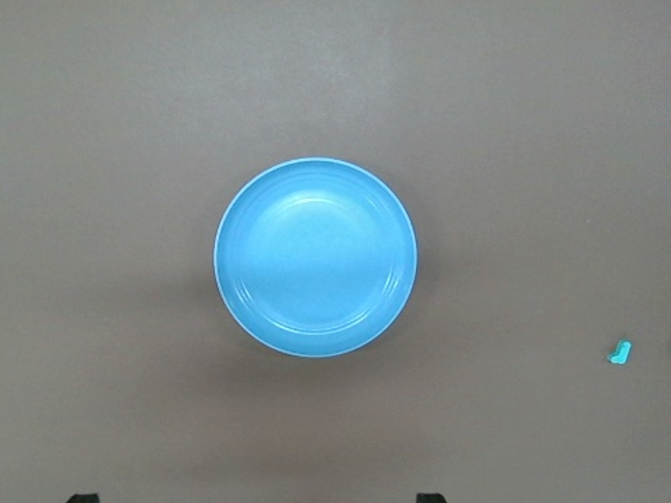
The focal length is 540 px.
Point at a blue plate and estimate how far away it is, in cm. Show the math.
Position in the image: (314, 255)
Endpoints: (244, 328), (386, 186)
Size in pixels = √((386 − 244)² + (328 − 186)²) = 201 px
Physical size ≈ 19.7 cm
Distance from the camera = focal length × physical size / size in pixels = 540 × 19.7 / 201 = 52.9 cm
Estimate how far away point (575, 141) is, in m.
0.514
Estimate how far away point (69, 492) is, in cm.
61.0
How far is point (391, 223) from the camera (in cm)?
52.2
